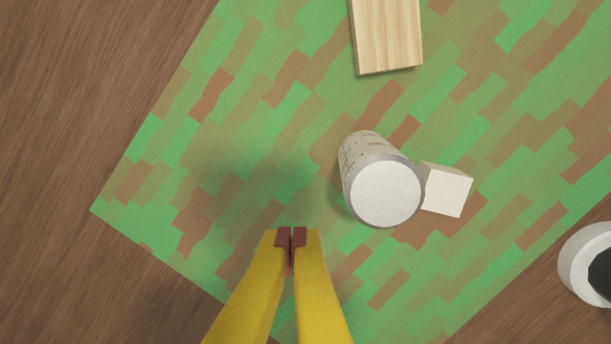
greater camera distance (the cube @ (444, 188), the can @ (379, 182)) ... the cube
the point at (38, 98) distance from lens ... 0.354 m
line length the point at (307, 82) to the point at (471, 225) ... 0.230 m
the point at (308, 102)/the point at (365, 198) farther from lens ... the point at (308, 102)
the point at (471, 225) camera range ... 0.353 m
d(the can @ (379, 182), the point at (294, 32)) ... 0.186 m
